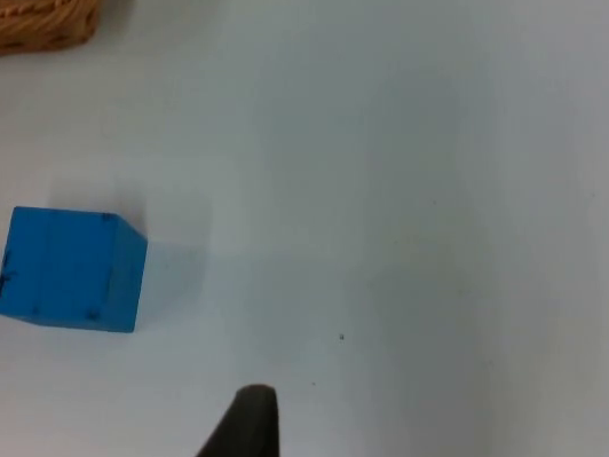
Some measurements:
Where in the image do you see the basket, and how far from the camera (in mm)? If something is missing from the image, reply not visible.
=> (14,4), 329 millimetres
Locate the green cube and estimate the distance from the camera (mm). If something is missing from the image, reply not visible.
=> not visible
